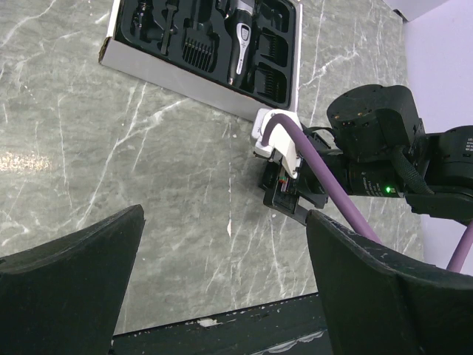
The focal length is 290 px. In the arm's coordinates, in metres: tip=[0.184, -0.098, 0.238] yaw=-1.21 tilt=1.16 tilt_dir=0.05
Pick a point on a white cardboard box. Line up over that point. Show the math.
White cardboard box: pixel (117, 55)
Going straight down, the gripper lands at: (116, 221)
Error right in the picture ≈ -0.023 m
Error up in the picture ≈ 0.185 m
Picture right, in the arm's axes = (cos(yaw), sin(yaw)) = (cos(-1.21), sin(-1.21)) = (0.353, -0.936)
Picture up, in the arm's axes = (-sin(yaw), cos(yaw)) = (0.936, 0.353)
Move = error right · picture right + error up · picture up = -0.023 · (0.353, -0.936) + 0.185 · (0.936, 0.353) = (0.165, 0.087) m
Goal = tip + move = (0.184, -0.098) + (0.165, 0.087) = (0.349, -0.011) m
Distance to move = √(0.165² + 0.087²) = 0.187 m
Lined up before moving (within 0.02 m)? 0.187 ≥ 0.02, so no
